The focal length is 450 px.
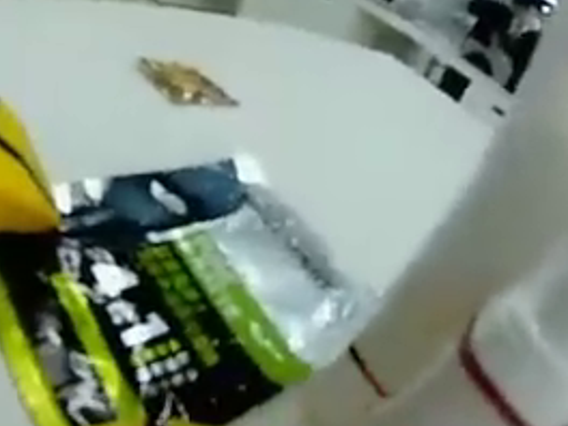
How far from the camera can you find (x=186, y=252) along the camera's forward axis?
7.07 inches

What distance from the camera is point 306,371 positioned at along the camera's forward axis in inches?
6.50

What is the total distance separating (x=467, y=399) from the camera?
7.4cm

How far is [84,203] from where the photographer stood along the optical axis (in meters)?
0.17

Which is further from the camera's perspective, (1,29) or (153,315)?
(1,29)

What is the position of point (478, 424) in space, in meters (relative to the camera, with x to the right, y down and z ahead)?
(0.039, 0.038, 0.073)

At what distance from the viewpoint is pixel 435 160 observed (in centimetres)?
49.0

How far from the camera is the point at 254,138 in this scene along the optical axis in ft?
1.01

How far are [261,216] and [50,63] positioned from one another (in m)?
0.18

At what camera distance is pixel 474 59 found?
3006 mm

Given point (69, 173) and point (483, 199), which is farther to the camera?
point (69, 173)

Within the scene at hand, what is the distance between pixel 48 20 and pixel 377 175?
0.31 meters

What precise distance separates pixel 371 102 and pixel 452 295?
47.3 cm

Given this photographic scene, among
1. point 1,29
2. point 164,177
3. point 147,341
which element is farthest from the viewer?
point 1,29

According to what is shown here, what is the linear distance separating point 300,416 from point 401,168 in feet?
1.00

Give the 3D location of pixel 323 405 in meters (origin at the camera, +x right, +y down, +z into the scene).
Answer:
(0.015, 0.060, 0.135)

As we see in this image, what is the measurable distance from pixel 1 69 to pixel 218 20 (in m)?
0.36

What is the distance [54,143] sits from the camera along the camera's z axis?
0.20 metres

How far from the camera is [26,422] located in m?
0.10

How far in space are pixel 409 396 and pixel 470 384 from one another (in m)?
0.01

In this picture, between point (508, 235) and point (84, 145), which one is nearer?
point (508, 235)

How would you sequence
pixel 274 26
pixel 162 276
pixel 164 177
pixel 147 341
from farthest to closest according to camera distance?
pixel 274 26, pixel 164 177, pixel 162 276, pixel 147 341

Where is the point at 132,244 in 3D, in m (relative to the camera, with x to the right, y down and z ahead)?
(-0.059, 0.012, 0.168)
